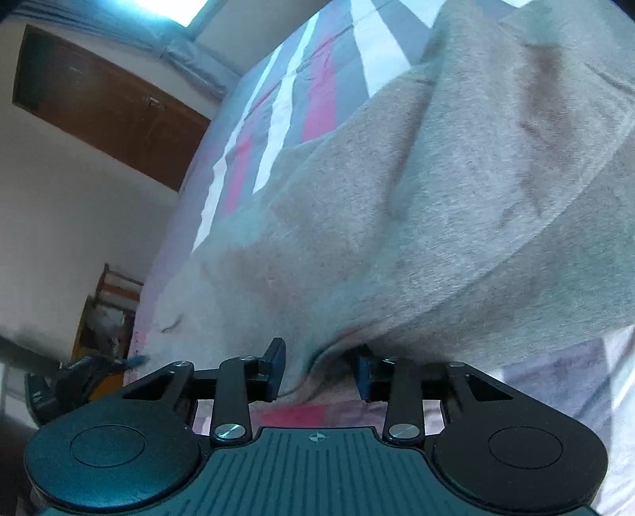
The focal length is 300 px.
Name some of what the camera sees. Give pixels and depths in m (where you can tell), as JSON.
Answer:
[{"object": "brown wooden door", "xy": [103, 103], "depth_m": 1.292}, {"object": "wooden chair", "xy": [111, 302], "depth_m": 1.557}, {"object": "pants", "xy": [437, 206]}]

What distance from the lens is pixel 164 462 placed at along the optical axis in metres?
0.042

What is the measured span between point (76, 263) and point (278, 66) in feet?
5.733

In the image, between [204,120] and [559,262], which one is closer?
[559,262]

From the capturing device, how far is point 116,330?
143.7 cm

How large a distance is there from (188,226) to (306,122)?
0.324 metres

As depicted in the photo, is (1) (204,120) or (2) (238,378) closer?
(2) (238,378)

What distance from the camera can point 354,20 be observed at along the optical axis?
364mm

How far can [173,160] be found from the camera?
1.821 metres

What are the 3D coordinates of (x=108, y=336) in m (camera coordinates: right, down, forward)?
(-1.233, 0.367, 1.365)

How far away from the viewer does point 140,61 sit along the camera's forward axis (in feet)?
3.675

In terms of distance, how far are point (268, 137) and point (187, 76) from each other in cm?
138.2

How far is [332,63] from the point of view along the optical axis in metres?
0.328

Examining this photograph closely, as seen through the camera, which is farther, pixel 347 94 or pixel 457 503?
pixel 347 94

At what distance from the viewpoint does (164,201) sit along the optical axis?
201.5 cm

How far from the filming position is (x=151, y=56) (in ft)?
3.619

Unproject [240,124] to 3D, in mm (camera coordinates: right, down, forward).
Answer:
(-167, -309, 547)

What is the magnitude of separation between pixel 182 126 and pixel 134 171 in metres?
0.635
